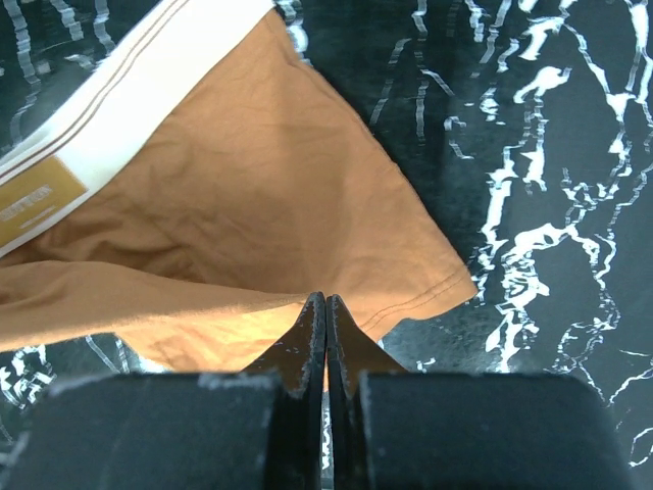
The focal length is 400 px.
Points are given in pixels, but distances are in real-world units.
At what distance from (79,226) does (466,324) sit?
9.04 inches

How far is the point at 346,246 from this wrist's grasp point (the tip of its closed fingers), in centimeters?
7.2

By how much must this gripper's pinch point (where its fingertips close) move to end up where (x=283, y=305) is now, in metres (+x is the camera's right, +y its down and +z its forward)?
(-0.024, 0.011, 0.065)

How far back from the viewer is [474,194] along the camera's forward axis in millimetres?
203

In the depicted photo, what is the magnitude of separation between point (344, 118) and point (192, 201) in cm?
9.4

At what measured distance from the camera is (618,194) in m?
0.195

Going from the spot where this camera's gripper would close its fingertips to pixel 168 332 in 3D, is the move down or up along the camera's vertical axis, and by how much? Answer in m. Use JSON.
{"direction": "down", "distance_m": 0.030}

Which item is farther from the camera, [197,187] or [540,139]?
[197,187]

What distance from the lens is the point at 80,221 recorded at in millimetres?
222

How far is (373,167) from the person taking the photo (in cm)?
20.0

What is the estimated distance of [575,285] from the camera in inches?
8.59

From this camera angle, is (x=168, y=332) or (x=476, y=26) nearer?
(x=476, y=26)

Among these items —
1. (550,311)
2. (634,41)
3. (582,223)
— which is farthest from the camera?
(550,311)

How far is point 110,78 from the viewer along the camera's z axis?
0.630 ft

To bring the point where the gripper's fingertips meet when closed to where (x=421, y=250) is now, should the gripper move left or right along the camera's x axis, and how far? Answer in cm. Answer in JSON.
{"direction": "right", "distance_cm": 5.0}

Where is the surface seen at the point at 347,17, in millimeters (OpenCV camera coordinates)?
(7, -103, 177)

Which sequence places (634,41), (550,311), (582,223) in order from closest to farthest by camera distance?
(634,41) < (582,223) < (550,311)

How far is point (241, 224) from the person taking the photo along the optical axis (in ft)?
0.723

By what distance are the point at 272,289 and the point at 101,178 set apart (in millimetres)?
111

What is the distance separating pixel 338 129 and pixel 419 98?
4.1 cm

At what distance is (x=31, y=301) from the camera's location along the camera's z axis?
0.661ft

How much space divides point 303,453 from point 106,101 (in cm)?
20.2

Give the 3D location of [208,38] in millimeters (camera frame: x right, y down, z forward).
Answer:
(-56, -97, 182)

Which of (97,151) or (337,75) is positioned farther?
(97,151)

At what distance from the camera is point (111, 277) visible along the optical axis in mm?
207

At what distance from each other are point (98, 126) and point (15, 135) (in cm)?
5.7

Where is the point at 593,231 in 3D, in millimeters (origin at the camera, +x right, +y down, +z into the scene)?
(136, -9, 205)
